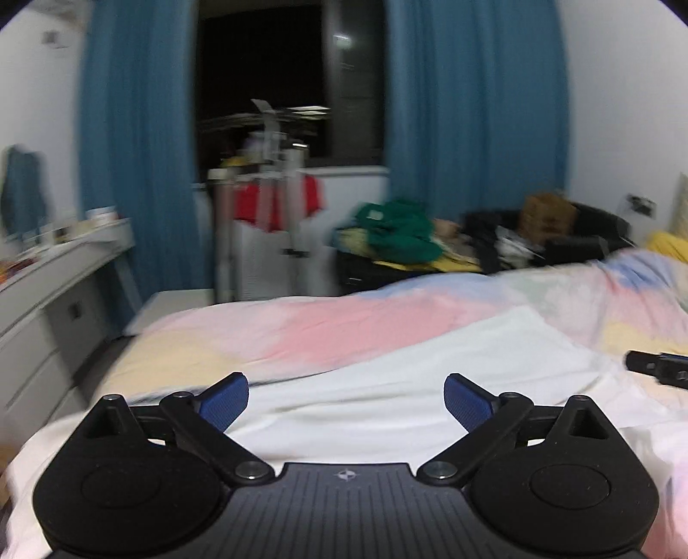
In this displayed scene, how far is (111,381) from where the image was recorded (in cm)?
43.1

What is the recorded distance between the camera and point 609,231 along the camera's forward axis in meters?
1.377

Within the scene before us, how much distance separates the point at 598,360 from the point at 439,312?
0.342 metres

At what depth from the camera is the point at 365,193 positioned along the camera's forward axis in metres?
1.865

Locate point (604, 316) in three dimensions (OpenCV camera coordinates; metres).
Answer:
(0.613, 0.043, 0.596)

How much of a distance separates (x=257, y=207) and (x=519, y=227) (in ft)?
5.040

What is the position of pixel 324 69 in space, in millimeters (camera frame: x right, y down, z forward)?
(-170, -1505, 1734)

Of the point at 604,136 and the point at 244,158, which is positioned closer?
the point at 604,136

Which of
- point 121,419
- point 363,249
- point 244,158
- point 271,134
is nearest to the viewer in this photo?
point 121,419

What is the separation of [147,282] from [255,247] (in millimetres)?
862

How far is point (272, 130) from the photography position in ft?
3.886

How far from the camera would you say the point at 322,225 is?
188.8cm

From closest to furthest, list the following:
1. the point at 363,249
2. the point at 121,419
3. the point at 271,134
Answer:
the point at 121,419 → the point at 271,134 → the point at 363,249

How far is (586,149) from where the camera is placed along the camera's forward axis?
157.1 cm

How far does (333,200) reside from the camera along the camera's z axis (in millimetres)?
1857

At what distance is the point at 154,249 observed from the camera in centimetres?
179.9

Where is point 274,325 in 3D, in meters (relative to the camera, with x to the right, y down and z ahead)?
(-0.140, 0.051, 0.592)

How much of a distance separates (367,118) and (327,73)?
41.0 centimetres

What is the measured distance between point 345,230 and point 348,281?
1.062 feet

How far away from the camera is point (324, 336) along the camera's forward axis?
0.568 meters

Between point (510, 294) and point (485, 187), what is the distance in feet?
4.477

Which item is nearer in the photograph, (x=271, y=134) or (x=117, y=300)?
(x=271, y=134)

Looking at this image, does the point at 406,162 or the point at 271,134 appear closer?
the point at 271,134
